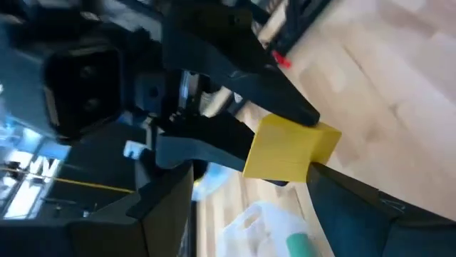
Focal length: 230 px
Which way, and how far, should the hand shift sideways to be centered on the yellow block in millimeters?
17 right
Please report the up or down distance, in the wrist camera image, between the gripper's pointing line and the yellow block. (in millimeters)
14 up
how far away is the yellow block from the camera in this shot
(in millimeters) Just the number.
103
